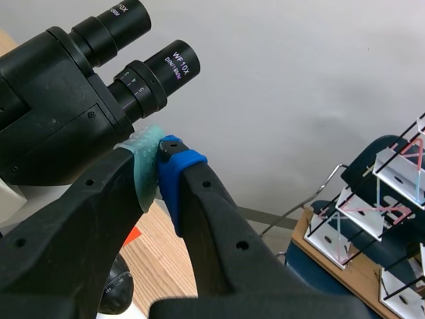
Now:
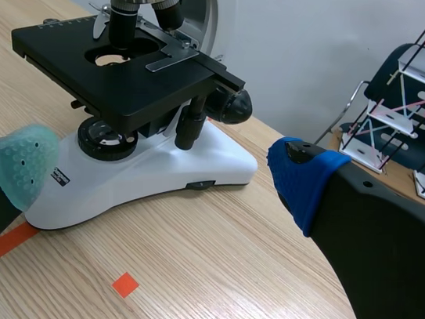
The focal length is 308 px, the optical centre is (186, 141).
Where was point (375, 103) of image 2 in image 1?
[350, 192]
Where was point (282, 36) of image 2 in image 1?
[265, 104]
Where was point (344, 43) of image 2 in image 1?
[329, 120]
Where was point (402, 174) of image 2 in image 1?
[368, 271]
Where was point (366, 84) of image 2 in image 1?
[344, 168]
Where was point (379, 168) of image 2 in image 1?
[343, 264]
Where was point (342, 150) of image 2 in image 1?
[307, 237]
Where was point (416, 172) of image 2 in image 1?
[383, 271]
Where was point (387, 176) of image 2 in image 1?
[350, 273]
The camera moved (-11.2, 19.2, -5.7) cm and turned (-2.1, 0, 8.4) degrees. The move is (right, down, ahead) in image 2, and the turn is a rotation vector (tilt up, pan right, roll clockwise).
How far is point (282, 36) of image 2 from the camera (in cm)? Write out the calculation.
Match in image 1: (265, 104)
Lens distortion: small
With the camera's turn undone = (265, 104) rotated by (2.1, 0, -8.4) degrees = (258, 81)
Shift in y = 81 − 36 = 45 px
Pixels from centre = 81 − 141 = -60 px
Depth = (focal length × move down − pixels from centre × move ahead) / shift = (308 × 19.2 − (-60) × (-5.7)) / 45 = (5913.6 − 342) / 45 = 5571.6 / 45 = 123.8 cm
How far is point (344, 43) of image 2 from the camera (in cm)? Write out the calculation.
Match in image 1: (329, 120)
Lens distortion: small
With the camera's turn undone = (329, 120) rotated by (2.1, 0, -8.4) degrees = (324, 88)
Shift in y = 88 − 43 = 45 px
Pixels from centre = 88 − 141 = -53 px
Depth = (focal length × move down − pixels from centre × move ahead) / shift = (308 × 19.2 − (-53) × (-5.7)) / 45 = (5913.6 − 302.1) / 45 = 5611.5 / 45 = 124.7 cm
